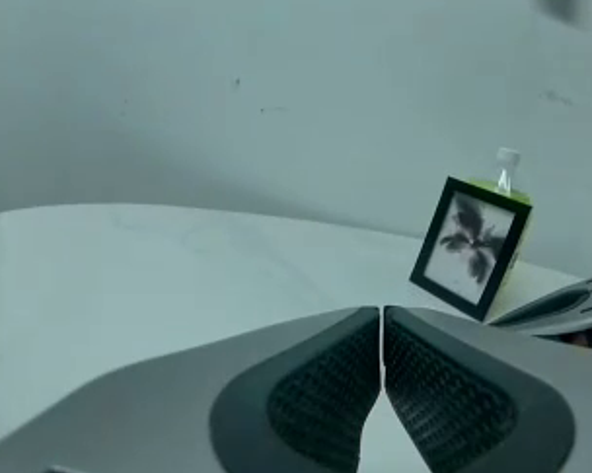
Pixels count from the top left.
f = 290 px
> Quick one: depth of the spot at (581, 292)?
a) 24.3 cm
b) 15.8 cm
b
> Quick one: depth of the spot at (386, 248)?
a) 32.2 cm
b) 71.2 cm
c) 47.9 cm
c
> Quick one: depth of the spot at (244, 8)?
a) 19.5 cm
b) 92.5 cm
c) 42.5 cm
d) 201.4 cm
c
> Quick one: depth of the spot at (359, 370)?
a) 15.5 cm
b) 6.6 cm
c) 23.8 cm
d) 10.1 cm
d
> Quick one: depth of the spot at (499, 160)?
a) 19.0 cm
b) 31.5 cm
b
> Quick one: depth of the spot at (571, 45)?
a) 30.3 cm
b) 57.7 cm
a
